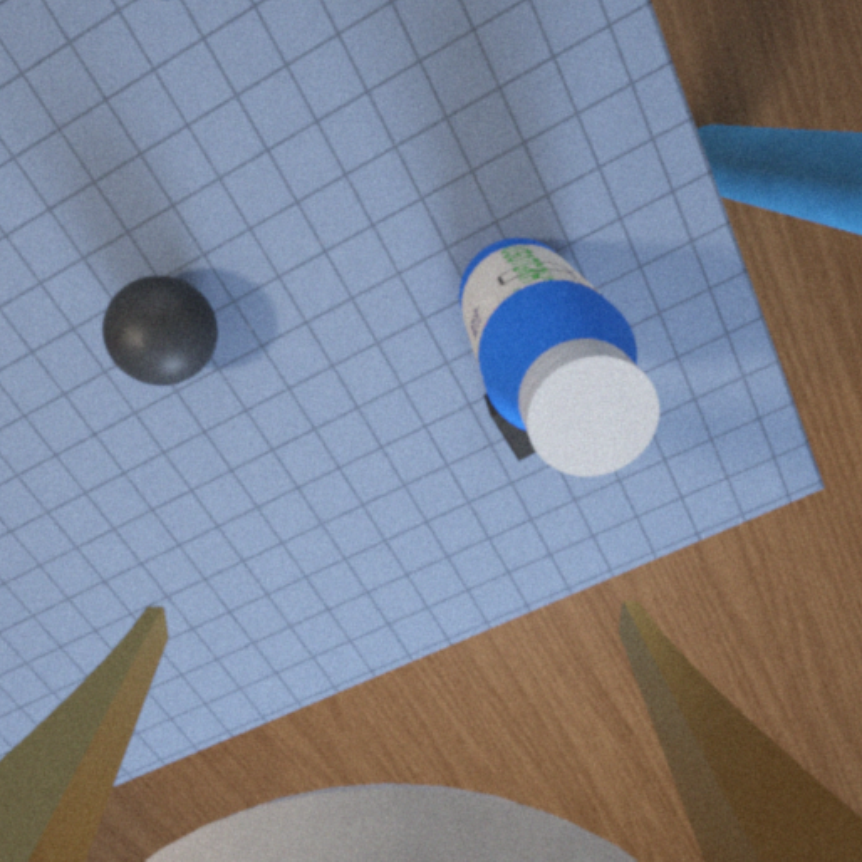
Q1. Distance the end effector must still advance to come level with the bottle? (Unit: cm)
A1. approx. 3.8 cm

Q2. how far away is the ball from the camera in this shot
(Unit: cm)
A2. approx. 24.0 cm

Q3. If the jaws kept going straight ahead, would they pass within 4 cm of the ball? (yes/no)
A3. no

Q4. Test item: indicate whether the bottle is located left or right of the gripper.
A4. right

